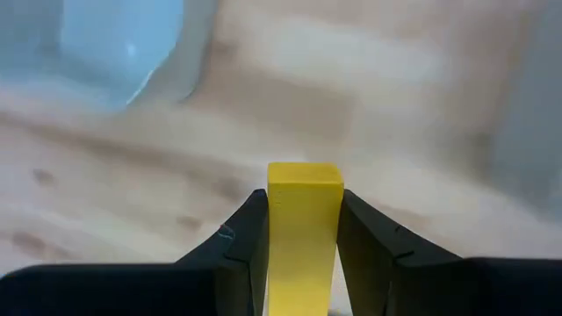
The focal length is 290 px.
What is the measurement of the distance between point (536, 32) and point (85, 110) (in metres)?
0.360

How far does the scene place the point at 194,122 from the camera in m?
0.238

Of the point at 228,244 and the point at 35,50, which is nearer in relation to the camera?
the point at 228,244

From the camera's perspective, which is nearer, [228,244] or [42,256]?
[228,244]

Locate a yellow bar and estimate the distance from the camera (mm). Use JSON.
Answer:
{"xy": [305, 230], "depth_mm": 94}

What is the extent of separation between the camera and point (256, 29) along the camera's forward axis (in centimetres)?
22.4

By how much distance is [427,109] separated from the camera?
0.714 ft

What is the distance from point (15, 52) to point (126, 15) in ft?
0.287

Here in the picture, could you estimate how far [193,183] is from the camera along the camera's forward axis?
0.794 feet

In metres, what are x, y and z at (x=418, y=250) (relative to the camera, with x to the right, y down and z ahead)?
(0.031, 0.021, 0.063)

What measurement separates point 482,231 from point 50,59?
15.17 inches

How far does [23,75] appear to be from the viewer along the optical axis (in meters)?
0.225

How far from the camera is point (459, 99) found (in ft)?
0.702

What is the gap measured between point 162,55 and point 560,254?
0.352 m

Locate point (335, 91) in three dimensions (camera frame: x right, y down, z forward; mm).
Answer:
(43, -51, 223)

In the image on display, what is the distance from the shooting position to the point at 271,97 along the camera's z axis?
0.752 feet

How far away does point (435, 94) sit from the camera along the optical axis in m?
0.216

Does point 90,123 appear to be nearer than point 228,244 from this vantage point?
No
